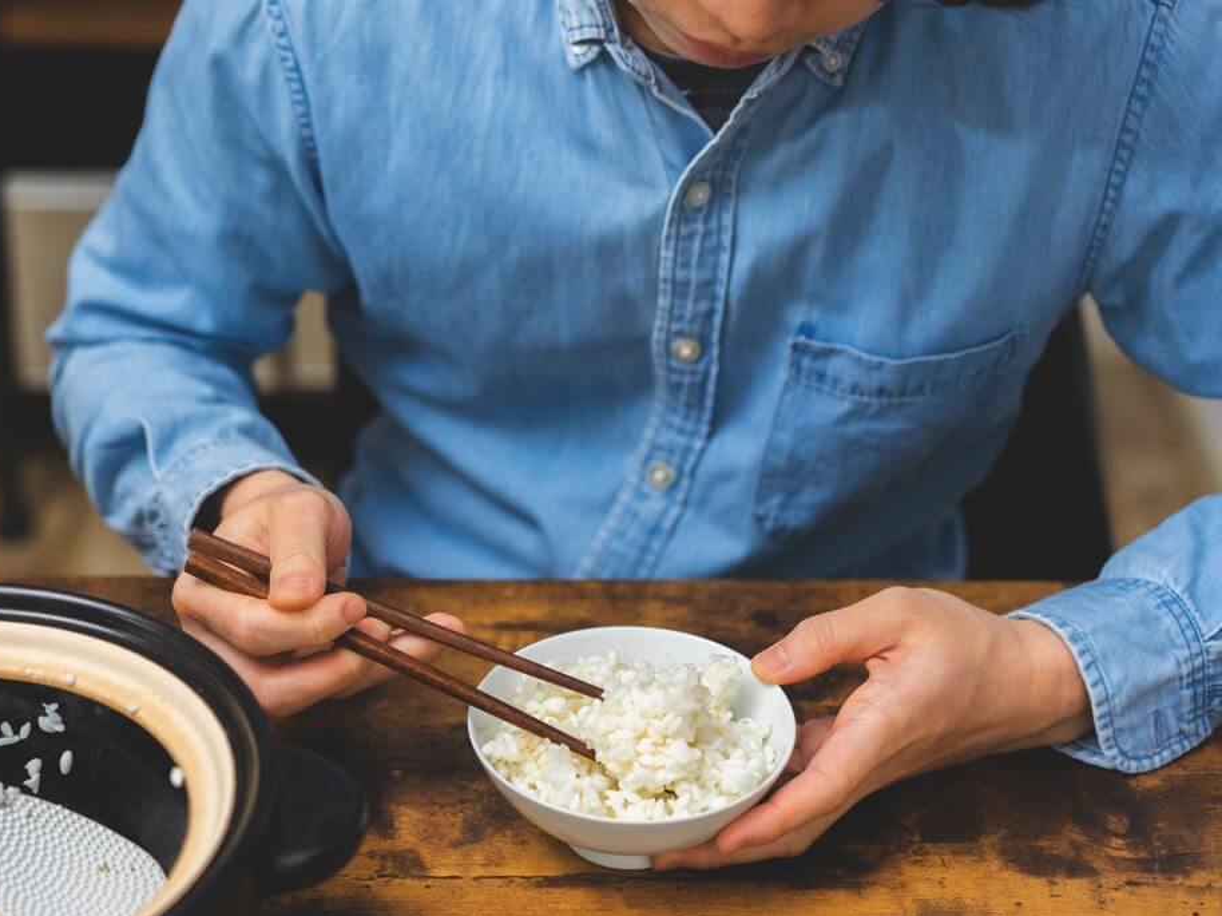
Check whether the white rice bowl at <642, 742> measures more than 20 cm from side to side.
No.
Check whether the shirt cuff at <1133, 669> measures more than 4.2 cm from side to side.
Yes.
